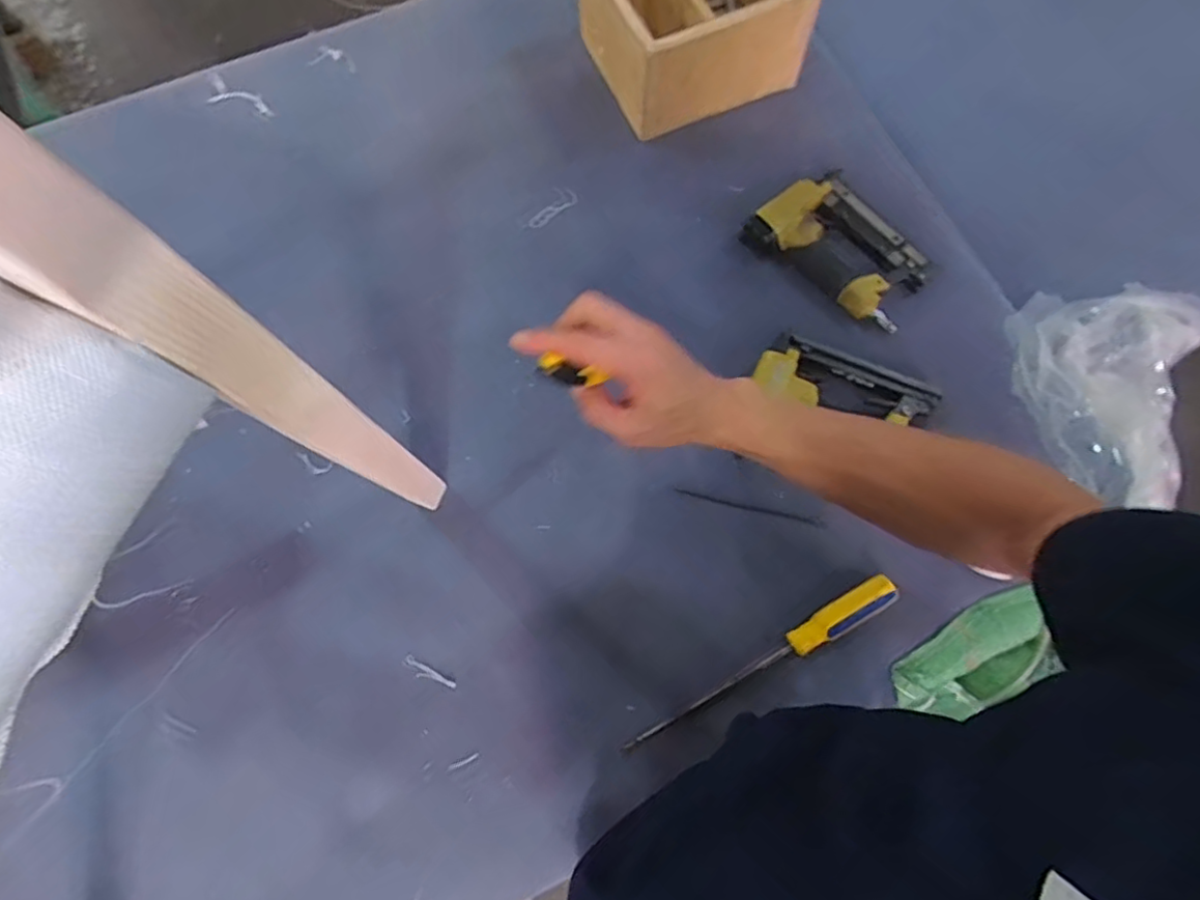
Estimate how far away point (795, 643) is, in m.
0.622
